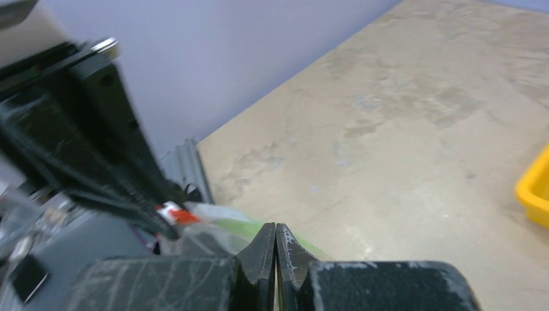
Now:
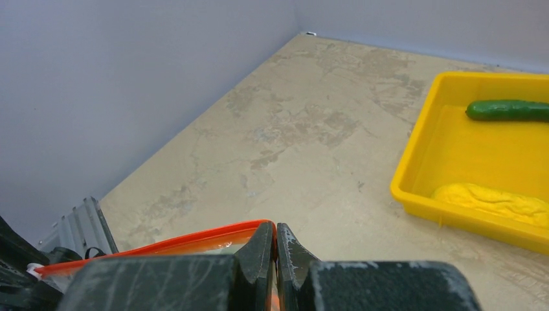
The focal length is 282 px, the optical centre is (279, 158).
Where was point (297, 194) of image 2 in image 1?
[392, 172]
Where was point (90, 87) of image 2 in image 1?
[202, 36]
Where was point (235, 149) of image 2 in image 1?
[329, 114]
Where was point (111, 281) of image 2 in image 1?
on the gripper
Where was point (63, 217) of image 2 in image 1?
[168, 152]
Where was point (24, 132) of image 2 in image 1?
[148, 73]
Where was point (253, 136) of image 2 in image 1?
[351, 102]
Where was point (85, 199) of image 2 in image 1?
[186, 140]
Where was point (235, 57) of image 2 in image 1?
[343, 14]
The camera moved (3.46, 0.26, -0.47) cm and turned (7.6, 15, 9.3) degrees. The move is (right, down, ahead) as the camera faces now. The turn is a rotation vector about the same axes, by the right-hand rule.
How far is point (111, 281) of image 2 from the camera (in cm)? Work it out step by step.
Same point in image 1: it moves with the camera, so can't triangulate
Depth by eye ≈ 3.2 cm
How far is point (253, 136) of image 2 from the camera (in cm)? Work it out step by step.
Same point in image 1: (351, 102)
Lens distortion: small
With the camera's turn undone = (351, 102) rotated by (-7.6, -15, -9.3) degrees = (269, 137)
Parallax in x = 269 - 253 = 16 px
Pixels from centre = 269 - 279 = -10 px
Depth = (focal length × move right - pixels from centre × move ahead) / parallax = (282 × 3.46 - (-10) × (-0.47)) / 16 = (975.72 - 4.7) / 16 = 971.02 / 16 = 60.7 cm
